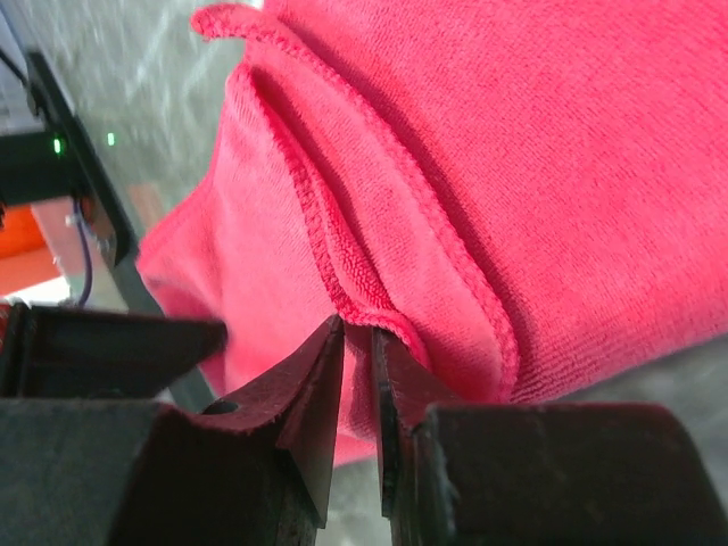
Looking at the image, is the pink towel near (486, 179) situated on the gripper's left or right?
right

